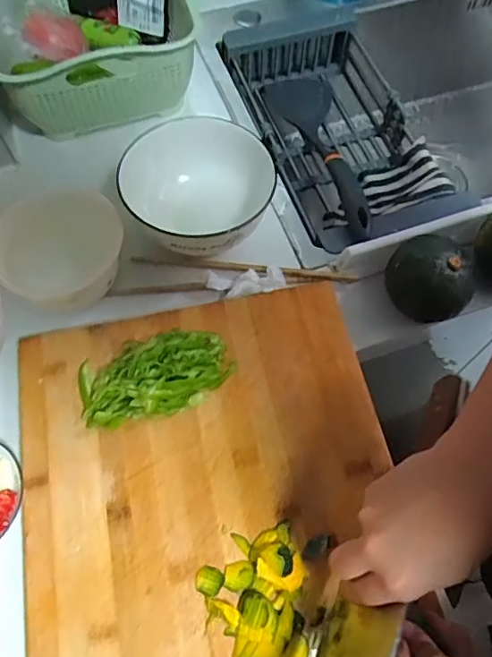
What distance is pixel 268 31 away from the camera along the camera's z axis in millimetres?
708

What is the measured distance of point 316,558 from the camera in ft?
1.330

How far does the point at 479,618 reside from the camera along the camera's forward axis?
0.454 meters

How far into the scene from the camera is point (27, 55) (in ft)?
1.814

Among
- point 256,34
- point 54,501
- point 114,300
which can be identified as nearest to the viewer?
point 54,501

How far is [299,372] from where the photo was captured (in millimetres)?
474

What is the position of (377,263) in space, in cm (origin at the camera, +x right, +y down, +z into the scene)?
(13.4, -6.6, 53.1)

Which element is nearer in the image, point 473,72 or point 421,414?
point 473,72

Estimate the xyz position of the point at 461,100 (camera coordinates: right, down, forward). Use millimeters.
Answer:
(381, -403, 920)

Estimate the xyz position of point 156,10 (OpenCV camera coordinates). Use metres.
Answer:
(-0.107, -0.383, 0.626)

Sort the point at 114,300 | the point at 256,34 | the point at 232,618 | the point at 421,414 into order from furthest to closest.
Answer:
the point at 421,414 → the point at 256,34 → the point at 114,300 → the point at 232,618

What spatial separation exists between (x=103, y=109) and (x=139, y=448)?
0.386 metres

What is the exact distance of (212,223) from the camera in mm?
542

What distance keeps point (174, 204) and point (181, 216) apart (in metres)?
0.013

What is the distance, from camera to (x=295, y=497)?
0.431m

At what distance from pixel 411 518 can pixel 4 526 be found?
318 mm

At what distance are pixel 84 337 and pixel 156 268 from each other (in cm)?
11.2

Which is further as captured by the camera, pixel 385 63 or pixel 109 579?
pixel 385 63

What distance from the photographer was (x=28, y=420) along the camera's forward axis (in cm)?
45.6

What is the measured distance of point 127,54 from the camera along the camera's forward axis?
1.740ft

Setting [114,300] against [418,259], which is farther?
[114,300]

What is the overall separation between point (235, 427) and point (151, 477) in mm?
82

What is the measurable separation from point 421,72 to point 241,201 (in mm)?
562
